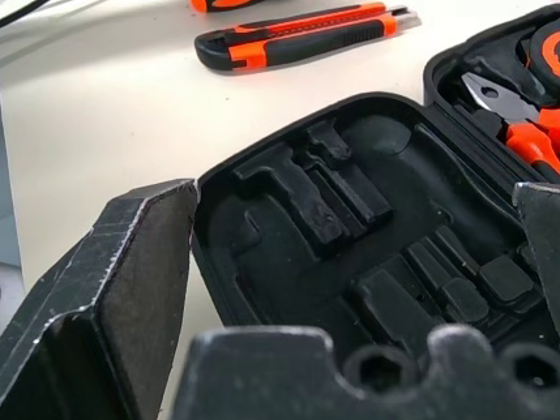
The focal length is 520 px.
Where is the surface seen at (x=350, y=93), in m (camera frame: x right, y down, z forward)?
(0.044, -0.073, 0.315)

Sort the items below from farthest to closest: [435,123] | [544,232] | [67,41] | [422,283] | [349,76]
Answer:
[67,41]
[349,76]
[435,123]
[422,283]
[544,232]

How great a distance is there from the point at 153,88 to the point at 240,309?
0.181m

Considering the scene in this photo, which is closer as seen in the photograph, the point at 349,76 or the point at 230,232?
the point at 230,232

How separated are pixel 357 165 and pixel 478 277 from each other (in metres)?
0.086

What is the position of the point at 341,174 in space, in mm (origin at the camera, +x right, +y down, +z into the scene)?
(32, -19, 267)

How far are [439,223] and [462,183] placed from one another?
0.083 ft

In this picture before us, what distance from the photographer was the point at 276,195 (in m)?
0.267

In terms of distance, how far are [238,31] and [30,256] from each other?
18.4 cm

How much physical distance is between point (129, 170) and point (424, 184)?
0.540 ft

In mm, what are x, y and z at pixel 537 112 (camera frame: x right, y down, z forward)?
(139, -53, 265)

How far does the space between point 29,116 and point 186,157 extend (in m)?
0.115

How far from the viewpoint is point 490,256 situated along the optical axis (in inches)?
8.85

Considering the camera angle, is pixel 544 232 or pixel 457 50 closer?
pixel 544 232

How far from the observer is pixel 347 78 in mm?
322

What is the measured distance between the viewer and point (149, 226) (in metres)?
0.076

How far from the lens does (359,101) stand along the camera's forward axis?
0.910 feet

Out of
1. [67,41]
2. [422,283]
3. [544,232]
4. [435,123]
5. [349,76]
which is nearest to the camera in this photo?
[544,232]

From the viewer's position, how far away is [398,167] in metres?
0.261

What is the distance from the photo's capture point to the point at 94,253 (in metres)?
0.067

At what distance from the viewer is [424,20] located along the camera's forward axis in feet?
1.132

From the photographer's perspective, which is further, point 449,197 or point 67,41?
point 67,41

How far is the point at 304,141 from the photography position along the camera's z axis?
0.909 feet
